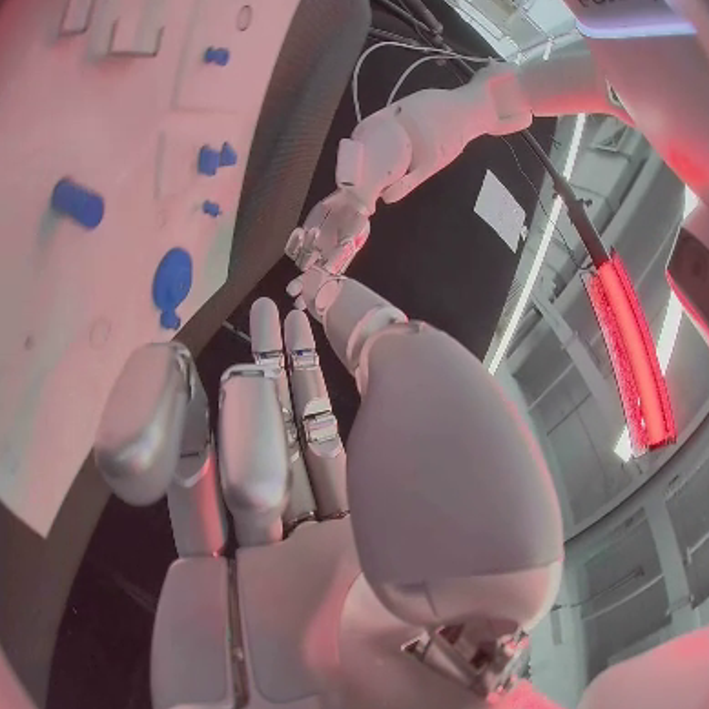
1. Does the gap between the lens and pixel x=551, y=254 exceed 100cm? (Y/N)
Y
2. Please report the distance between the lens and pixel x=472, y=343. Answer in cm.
Pixel x=472, y=343 sits about 108.4cm away.
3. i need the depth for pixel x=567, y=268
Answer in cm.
Roughly 230.9cm.
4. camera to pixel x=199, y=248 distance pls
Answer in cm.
It's 27.8cm away.
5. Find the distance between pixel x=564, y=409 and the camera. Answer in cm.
Around 209.9cm.
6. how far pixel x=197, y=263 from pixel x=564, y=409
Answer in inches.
~125.0in
